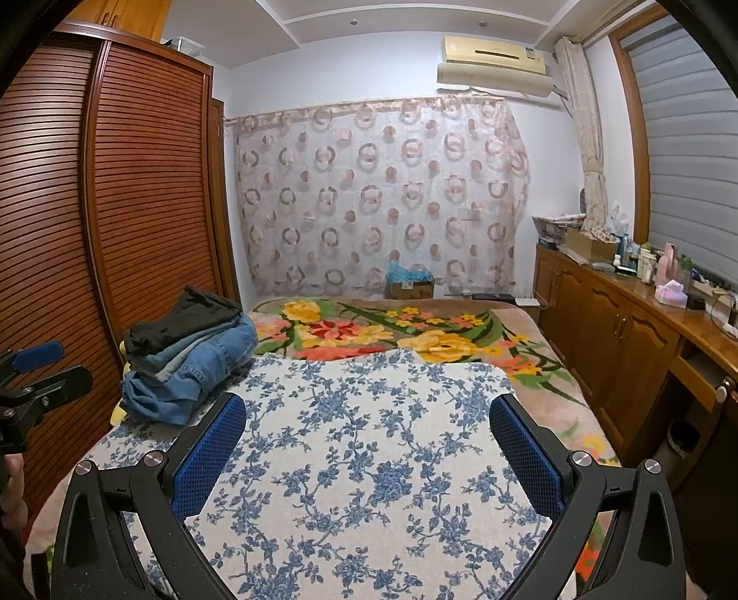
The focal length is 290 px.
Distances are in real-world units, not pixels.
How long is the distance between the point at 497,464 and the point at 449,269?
198.4 cm

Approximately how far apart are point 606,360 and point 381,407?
4.332ft

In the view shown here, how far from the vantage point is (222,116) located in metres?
1.884

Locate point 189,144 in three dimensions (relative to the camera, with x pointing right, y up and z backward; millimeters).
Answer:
(-858, 762, -1100)

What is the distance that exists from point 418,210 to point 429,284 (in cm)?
55.5

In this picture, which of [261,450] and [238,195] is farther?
[238,195]

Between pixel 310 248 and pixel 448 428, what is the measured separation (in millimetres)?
2101

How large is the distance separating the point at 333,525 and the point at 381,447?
0.128m

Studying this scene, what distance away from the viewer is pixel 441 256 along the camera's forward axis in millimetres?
2169

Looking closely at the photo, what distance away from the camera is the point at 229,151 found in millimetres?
2120

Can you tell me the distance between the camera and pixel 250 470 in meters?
0.305

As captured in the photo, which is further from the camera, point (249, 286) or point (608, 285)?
point (249, 286)

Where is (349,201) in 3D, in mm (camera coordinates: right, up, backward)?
(-143, 739, -2148)

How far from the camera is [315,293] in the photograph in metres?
2.419

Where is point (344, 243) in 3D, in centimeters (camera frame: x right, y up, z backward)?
(-18.7, 43.0, -225.4)

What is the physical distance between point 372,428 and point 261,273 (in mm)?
2312

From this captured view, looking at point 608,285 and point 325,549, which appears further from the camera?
point 608,285

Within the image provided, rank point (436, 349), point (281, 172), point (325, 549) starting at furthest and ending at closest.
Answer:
point (281, 172) → point (436, 349) → point (325, 549)

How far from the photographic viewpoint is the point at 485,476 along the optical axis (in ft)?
0.928

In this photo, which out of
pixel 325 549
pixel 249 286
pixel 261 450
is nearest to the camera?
pixel 325 549

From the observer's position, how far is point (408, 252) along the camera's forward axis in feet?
7.238

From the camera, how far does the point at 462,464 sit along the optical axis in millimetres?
307

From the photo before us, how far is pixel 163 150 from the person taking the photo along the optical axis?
0.948 m
